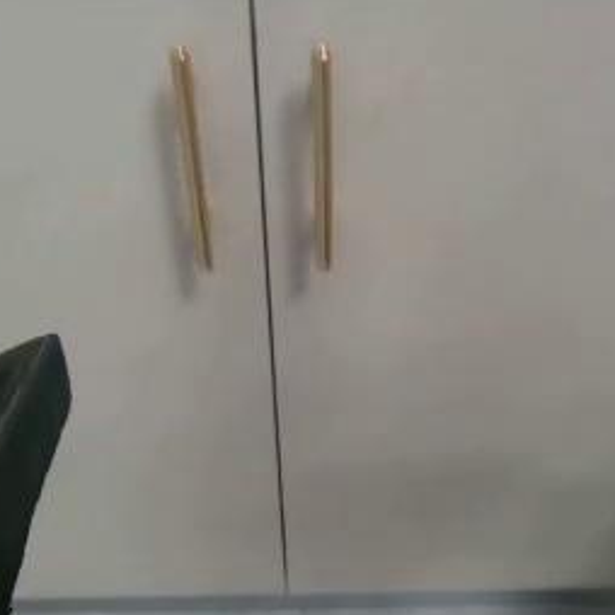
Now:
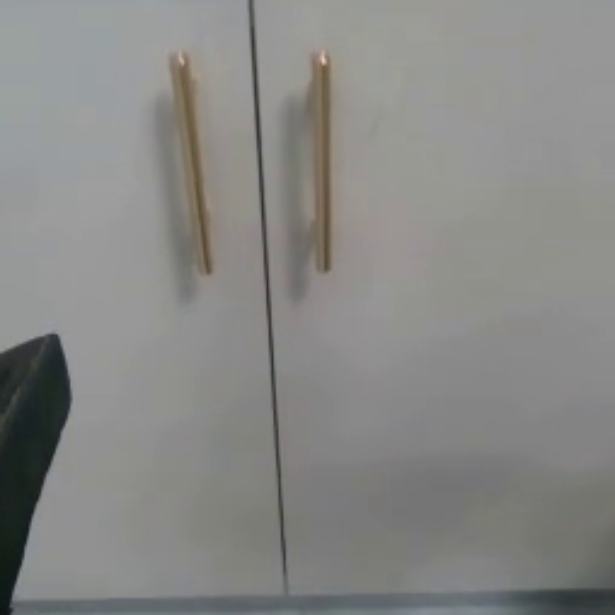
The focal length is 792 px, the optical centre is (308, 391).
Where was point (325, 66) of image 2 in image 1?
[326, 62]
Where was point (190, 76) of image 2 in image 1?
[190, 72]
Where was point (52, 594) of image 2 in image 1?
[51, 593]
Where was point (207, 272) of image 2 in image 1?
[208, 270]
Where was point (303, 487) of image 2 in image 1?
[304, 487]
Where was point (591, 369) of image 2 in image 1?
[593, 368]
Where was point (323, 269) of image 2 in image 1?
[324, 268]
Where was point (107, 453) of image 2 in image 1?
[107, 453]
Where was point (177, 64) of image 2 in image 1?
[178, 60]
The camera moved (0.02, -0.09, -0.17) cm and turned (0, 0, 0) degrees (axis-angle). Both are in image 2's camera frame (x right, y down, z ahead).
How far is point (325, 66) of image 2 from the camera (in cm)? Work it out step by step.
Same point in image 1: (326, 62)
Lens distortion: small
With the camera's turn undone = (326, 62) rotated by (0, 0, 0) degrees = (326, 62)
Shift in y = 62 - 66 = -4 px, too small to triangulate
Depth by eye ~ 44.1 cm
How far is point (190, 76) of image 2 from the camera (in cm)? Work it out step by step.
Same point in image 1: (190, 72)
Lens distortion: small
With the camera's turn undone = (190, 72) rotated by (0, 0, 0) degrees = (190, 72)
Shift in y = 72 - 76 = -4 px, too small to triangulate
Depth by eye ~ 44.0 cm
